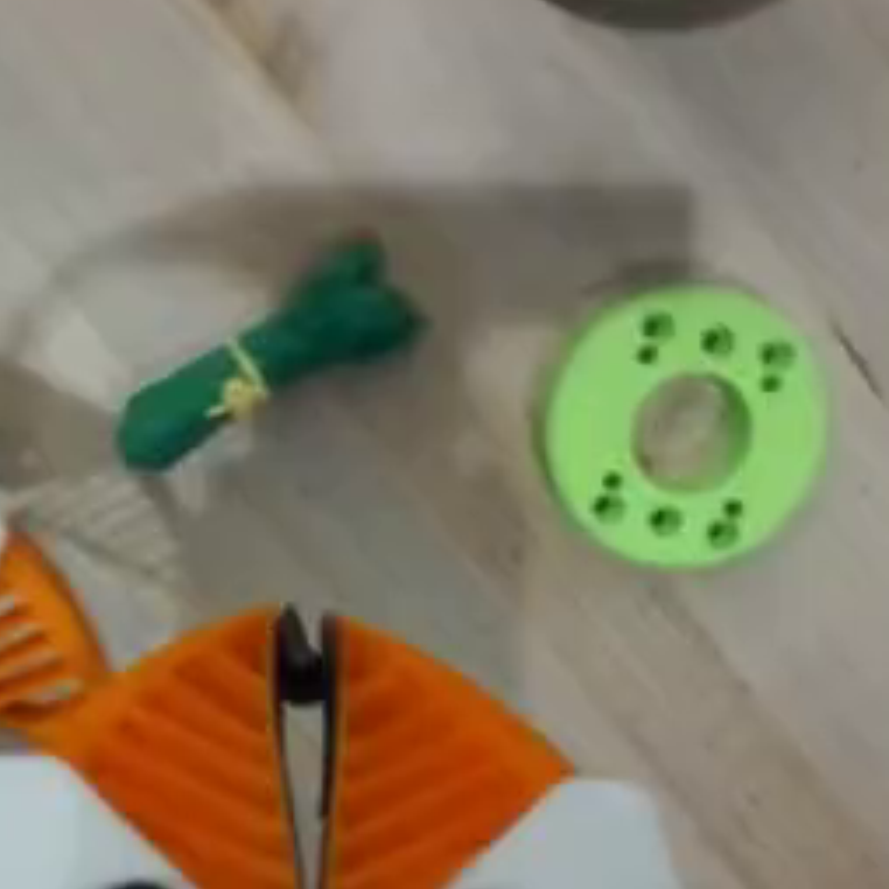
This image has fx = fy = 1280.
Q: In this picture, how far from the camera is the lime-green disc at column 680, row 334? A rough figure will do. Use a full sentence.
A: In camera coordinates, the lime-green disc at column 680, row 334 has a depth of 39 cm.
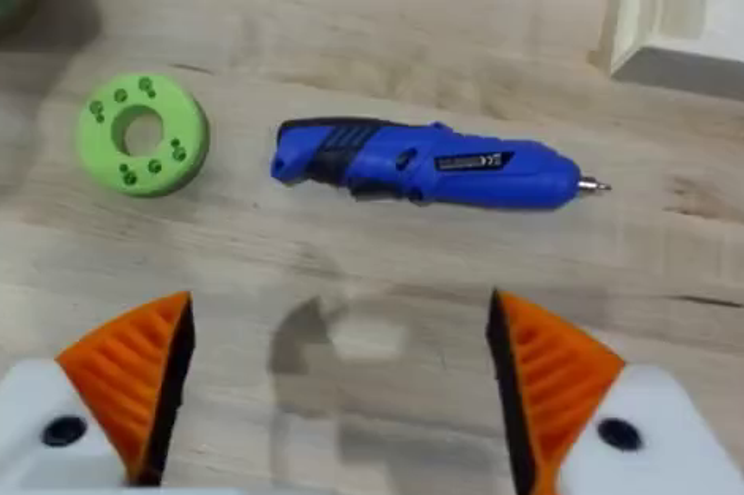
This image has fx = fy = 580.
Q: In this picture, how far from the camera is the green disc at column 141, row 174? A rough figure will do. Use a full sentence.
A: In camera coordinates, the green disc at column 141, row 174 has a depth of 40 cm.
